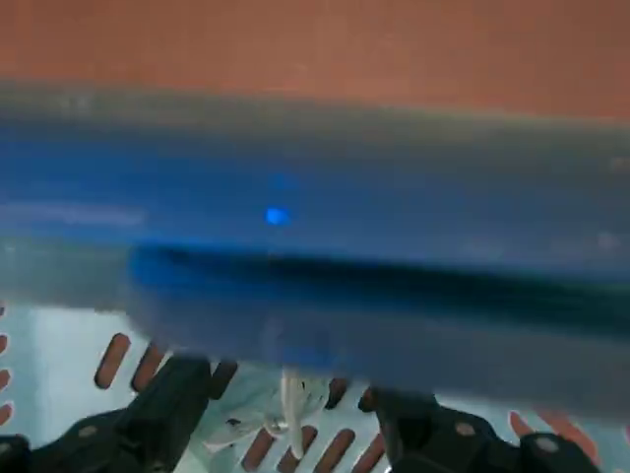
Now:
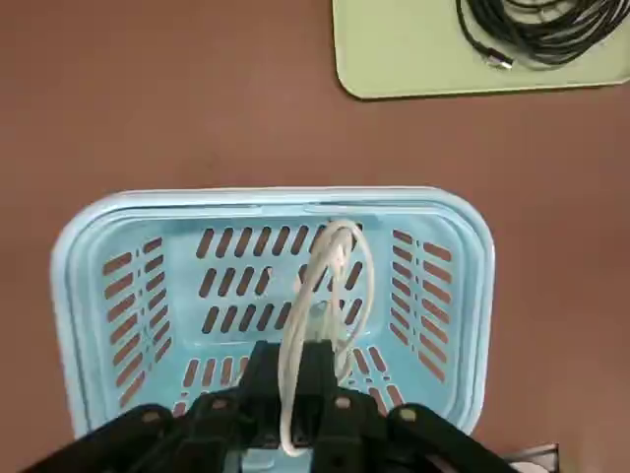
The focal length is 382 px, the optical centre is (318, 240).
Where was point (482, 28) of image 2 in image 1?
out of view
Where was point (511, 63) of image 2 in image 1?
out of view
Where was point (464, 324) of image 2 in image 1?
out of view
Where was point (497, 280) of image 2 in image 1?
out of view
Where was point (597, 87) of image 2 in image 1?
out of view
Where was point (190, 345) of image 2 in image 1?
out of view
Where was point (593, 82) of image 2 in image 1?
out of view
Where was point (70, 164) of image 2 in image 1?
out of view
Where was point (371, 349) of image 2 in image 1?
out of view
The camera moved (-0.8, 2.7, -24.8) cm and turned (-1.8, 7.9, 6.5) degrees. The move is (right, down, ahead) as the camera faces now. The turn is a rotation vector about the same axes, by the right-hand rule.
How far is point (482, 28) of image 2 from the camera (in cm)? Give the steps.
Same point in image 1: out of view, so can't triangulate
Depth by eye ≈ 43.2 cm
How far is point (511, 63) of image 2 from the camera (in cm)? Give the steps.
Same point in image 1: out of view, so can't triangulate
Depth by eye ≈ 43.7 cm
